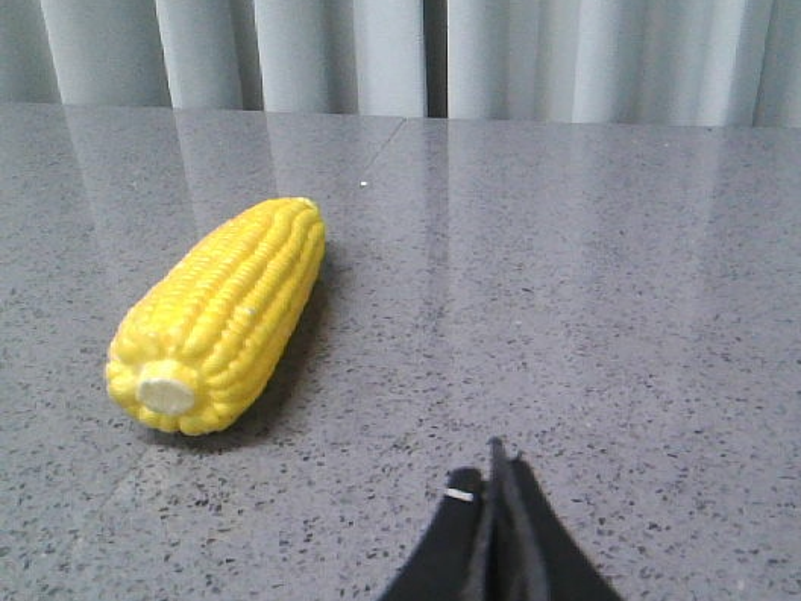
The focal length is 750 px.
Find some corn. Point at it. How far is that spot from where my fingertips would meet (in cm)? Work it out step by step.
Where the fingertips would meet: at (499, 522), depth ≈ 11.7 cm
Corn: at (197, 349), depth ≈ 23.4 cm
Ahead = object depth − fingertip depth = 23.4 − 11.7 = 11.7 cm
Right of the fingertips ≈ -9.1 cm
Down from the fingertips ≈ -2.2 cm
Distance = √(ahead² + right² + down²) = √(11.7² + (-9.1)² + (-2.2)²) = 15.0 cm
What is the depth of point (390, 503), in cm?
22.8
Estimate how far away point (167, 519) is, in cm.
22.1
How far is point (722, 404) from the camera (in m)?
0.277
